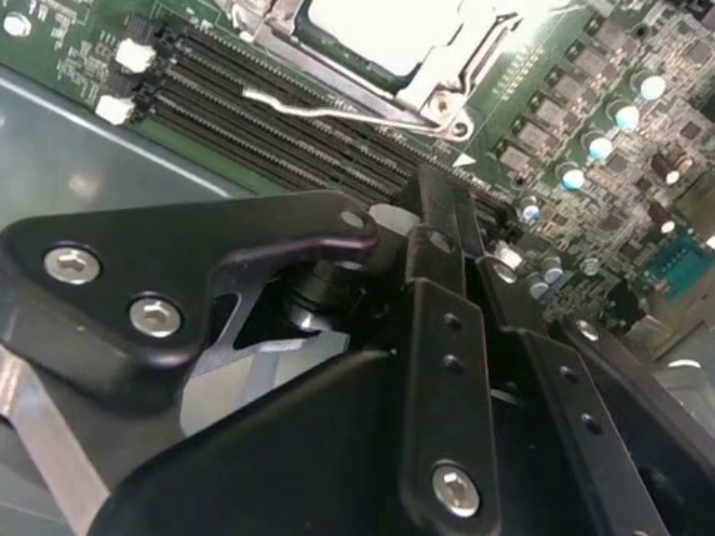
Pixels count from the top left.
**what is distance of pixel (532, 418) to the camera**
approximately 8.8 cm

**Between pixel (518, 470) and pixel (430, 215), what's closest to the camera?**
pixel (518, 470)

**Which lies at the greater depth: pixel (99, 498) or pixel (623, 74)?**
pixel (623, 74)

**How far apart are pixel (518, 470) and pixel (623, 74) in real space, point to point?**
approximately 16.8 cm

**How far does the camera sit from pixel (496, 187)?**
approximately 22.6 cm

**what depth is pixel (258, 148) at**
approximately 22.0 cm

